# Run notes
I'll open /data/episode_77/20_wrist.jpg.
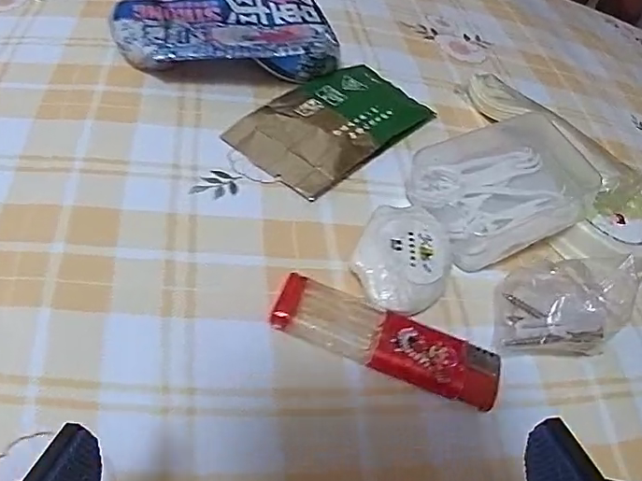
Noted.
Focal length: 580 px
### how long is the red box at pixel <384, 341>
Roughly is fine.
~8 centimeters

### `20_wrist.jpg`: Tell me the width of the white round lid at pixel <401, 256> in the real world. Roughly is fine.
~4 centimeters

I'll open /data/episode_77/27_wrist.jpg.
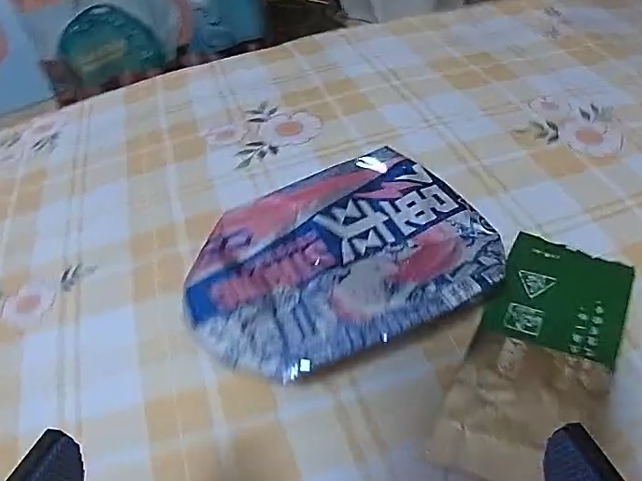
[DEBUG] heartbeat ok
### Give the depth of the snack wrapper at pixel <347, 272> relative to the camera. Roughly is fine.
~21 centimeters

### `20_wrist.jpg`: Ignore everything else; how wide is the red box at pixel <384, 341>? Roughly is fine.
~2 centimeters

